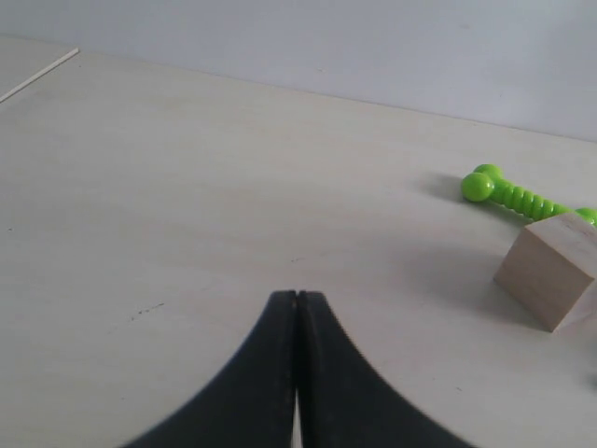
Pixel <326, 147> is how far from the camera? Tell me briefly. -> The camera sees pixel <326, 147> at a depth of 0.544 m.
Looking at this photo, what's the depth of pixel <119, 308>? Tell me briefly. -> From the viewpoint of this photo, pixel <119, 308> is 0.321 m away.
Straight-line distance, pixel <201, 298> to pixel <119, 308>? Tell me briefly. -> The Euclidean distance from pixel <201, 298> to pixel <119, 308> measures 0.055 m.
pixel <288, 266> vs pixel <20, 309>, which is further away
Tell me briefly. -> Of pixel <288, 266> and pixel <20, 309>, the camera is farther from pixel <288, 266>.
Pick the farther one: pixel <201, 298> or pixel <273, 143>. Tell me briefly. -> Out of pixel <201, 298> and pixel <273, 143>, the one further from the camera is pixel <273, 143>.
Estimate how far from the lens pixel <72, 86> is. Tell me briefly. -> Seen from the camera, pixel <72, 86> lies at a depth of 0.590 m.
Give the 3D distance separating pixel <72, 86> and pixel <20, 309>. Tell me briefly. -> As the crow flies, pixel <72, 86> to pixel <20, 309> is 0.369 m.
